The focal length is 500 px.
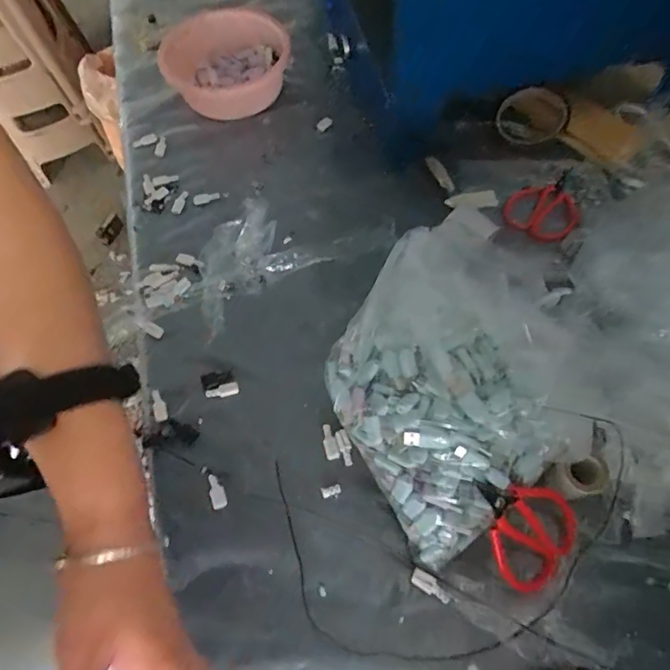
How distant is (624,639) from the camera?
389mm

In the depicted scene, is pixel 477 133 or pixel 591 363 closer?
pixel 591 363

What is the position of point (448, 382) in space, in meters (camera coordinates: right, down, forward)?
(0.092, 0.039, 0.405)

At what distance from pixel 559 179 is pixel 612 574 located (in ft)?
1.490

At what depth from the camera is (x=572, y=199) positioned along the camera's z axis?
59.5 cm

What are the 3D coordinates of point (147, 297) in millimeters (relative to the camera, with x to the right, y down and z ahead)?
(-211, -42, 559)

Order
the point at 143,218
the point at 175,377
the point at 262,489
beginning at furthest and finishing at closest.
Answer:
the point at 143,218 → the point at 175,377 → the point at 262,489

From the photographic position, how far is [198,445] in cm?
48.2

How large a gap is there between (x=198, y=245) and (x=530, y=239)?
1.259ft

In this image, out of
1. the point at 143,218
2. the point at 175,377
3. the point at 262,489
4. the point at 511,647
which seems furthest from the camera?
the point at 143,218

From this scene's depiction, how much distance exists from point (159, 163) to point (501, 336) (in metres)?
0.494

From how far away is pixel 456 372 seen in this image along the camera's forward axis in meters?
0.408

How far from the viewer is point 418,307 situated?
43.6 cm

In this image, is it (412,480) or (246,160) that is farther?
(246,160)

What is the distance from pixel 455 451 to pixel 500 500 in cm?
5.1

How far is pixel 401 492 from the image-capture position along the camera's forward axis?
40.8 centimetres

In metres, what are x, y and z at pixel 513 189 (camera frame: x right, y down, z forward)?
(0.220, -0.179, 0.615)

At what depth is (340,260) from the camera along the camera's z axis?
575mm

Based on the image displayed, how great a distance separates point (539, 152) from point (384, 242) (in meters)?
0.246

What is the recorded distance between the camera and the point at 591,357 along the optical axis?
414mm

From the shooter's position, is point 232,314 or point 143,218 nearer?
point 232,314

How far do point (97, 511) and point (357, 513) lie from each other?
0.789 feet

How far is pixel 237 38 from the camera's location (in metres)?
0.733
